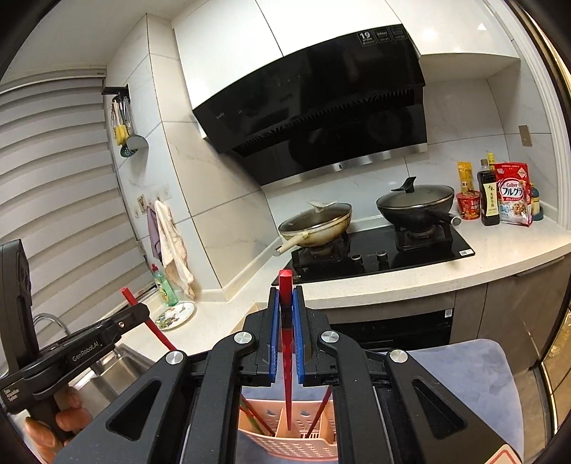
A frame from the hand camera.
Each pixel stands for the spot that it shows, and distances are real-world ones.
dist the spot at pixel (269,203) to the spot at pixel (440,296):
102 centimeters
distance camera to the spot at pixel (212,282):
84 centimeters
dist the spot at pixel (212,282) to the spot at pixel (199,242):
17 centimeters
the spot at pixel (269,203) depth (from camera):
129 centimeters
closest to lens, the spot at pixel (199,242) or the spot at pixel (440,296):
the spot at pixel (440,296)
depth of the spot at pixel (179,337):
67 centimeters
